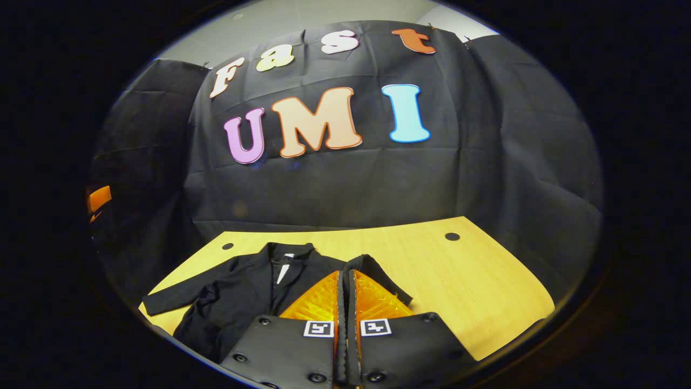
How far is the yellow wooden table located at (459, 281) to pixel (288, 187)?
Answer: approximately 0.774 metres
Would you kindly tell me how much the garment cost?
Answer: Sorry, the photo can't show that.
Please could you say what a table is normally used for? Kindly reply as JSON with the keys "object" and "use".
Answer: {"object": "table", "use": "providing a flat surface to place things or work on"}
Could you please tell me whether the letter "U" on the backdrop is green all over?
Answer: No, it's purple.
